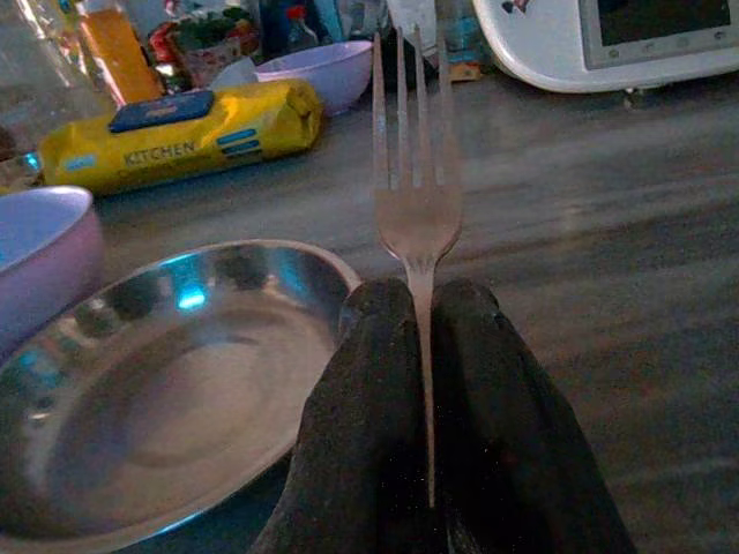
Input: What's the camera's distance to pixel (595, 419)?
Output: 14.9 cm
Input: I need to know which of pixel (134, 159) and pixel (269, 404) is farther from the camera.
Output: pixel (134, 159)
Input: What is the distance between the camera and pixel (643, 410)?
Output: 14.8 cm
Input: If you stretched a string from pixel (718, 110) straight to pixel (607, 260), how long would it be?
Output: 21.5 cm
